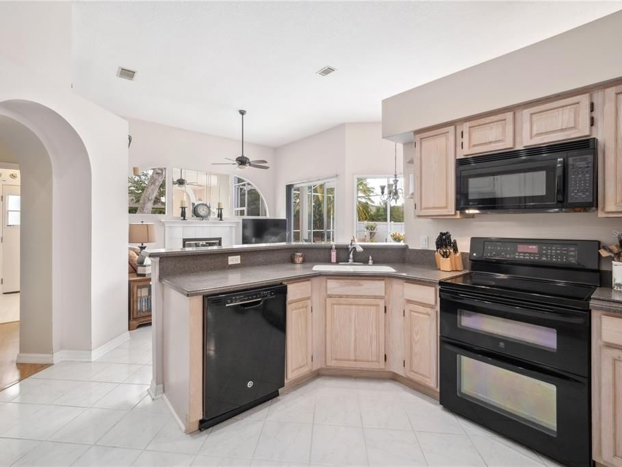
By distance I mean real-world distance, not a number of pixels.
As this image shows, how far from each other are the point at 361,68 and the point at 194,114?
3.03 meters

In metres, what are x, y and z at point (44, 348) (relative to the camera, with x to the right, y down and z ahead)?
(-2.48, 1.07, 2.78)

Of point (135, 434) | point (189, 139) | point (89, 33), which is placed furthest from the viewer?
point (189, 139)

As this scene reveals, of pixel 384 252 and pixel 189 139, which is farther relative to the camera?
pixel 189 139

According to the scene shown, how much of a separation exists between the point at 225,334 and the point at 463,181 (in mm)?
2096

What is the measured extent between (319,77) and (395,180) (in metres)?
2.56

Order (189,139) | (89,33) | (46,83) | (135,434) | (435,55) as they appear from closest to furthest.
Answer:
1. (135,434)
2. (46,83)
3. (89,33)
4. (435,55)
5. (189,139)

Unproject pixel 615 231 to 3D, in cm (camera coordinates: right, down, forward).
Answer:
(190, -1, 199)

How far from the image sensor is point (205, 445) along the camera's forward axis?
1.78m

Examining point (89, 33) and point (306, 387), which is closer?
point (306, 387)

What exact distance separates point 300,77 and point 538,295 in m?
3.53

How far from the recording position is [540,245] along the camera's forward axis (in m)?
2.26

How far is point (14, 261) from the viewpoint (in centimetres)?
542

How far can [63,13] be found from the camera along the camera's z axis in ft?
8.26

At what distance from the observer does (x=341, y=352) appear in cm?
256

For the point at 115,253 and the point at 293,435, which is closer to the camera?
the point at 293,435

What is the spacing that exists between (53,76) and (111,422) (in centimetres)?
268

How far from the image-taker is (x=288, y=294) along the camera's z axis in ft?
7.57

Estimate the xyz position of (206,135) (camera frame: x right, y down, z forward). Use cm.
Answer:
(-222, -208, 648)

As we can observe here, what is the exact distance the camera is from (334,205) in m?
6.39

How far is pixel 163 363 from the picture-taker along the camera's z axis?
2244 millimetres

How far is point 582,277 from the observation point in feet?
6.77

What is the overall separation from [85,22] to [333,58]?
2.46 metres
